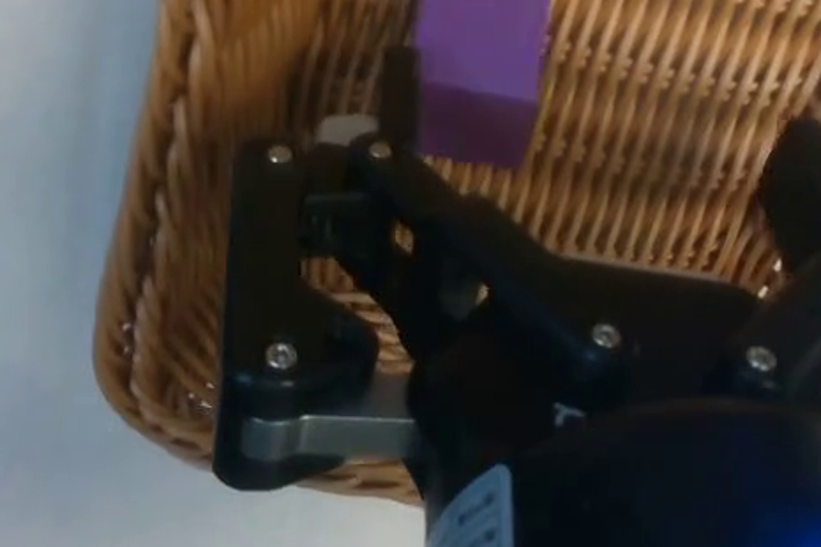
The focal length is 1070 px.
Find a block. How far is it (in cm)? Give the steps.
Position in the image: (481, 41)
Endpoints: (410, 34), (544, 55)
Span in pixels = √((544 - 410)² + (55 - 34)²) = 136 px
Real span ≈ 3.1 cm
Distance = focal length × real span / span in pixels = 1070 × 3.1 / 136 = 24.4 cm
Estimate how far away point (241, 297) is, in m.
0.15
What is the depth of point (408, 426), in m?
0.15
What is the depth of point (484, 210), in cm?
16.2
